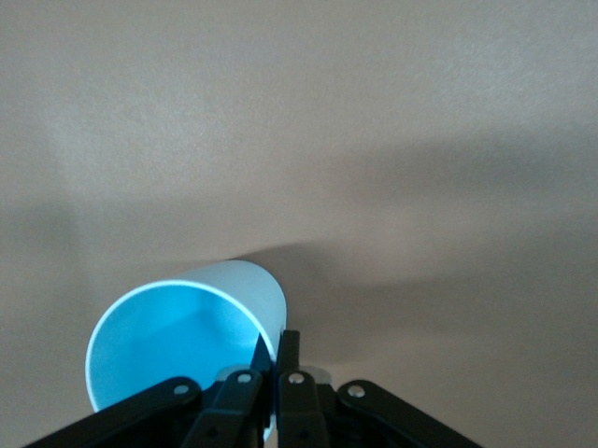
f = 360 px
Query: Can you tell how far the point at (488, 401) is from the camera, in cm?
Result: Approximately 22.0 cm
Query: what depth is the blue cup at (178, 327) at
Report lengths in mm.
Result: Approximately 189 mm
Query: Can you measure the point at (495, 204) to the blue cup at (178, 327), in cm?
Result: Approximately 18.0 cm
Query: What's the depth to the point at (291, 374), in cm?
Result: Approximately 12.1 cm
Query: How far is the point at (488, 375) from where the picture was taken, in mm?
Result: Approximately 216 mm
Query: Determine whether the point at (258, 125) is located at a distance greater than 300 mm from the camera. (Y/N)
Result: N
